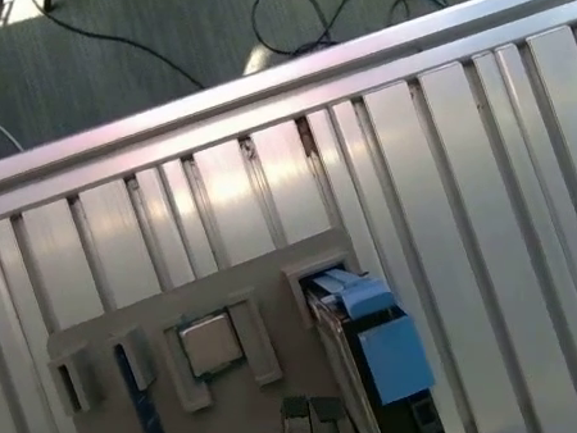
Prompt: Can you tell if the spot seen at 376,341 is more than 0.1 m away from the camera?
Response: yes

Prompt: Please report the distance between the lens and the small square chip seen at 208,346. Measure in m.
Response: 0.314 m

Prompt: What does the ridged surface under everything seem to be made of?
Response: Metal, probably aluminium

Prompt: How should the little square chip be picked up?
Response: Gently, by its edges

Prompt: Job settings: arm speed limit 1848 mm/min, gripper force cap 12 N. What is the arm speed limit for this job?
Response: The arm speed limit is 1848 mm/min.

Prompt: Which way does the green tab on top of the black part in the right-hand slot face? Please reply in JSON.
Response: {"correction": "The tab on the black part is blue, not green", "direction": "It faces up toward the camera"}

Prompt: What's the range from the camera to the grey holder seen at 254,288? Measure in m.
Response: 0.325 m

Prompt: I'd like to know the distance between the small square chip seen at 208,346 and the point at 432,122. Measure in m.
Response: 0.210 m

